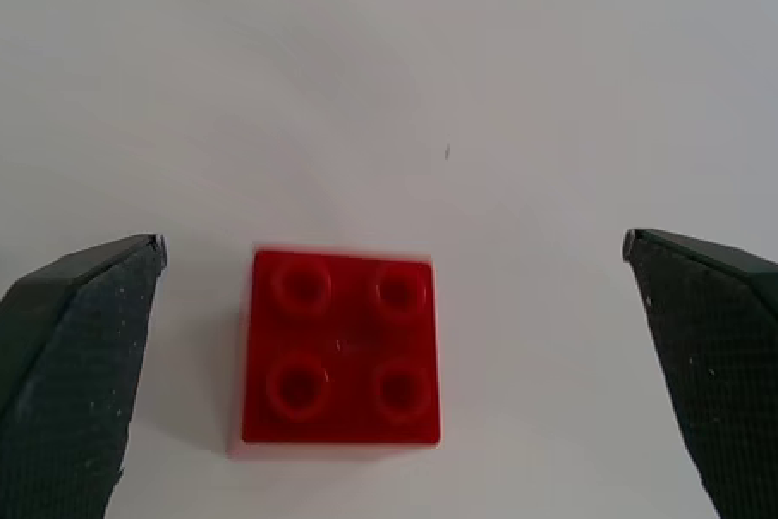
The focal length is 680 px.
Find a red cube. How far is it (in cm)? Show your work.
Pixel: (340, 348)
Endpoints: (339, 445), (345, 252)
Apparent size = sqrt((345 - 339)^2 + (445 - 252)^2) = 193 px
Actual size ≈ 3.1 cm
Distance from the camera = focal length * actual size / apparent size = 680 * 3.1 / 193 = 10.9 cm
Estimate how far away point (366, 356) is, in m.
0.113
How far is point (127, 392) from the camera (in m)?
0.089
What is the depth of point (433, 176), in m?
0.170
